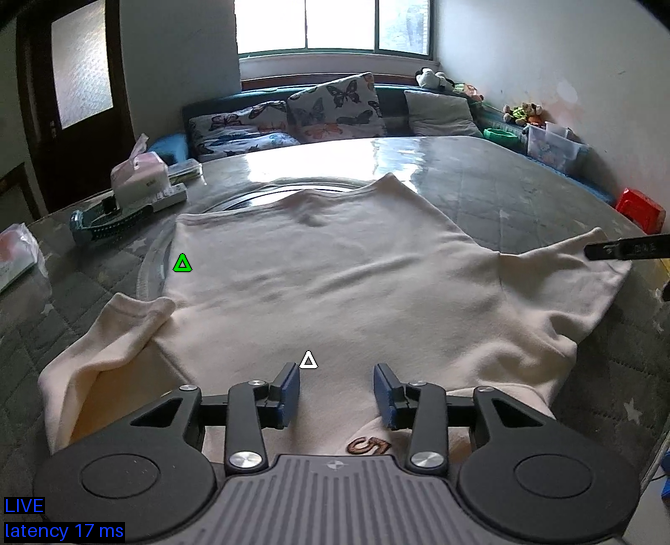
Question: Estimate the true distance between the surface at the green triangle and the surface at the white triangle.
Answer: 17 cm

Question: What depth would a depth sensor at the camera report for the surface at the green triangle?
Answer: 26 cm

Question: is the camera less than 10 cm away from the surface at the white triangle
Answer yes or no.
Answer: no

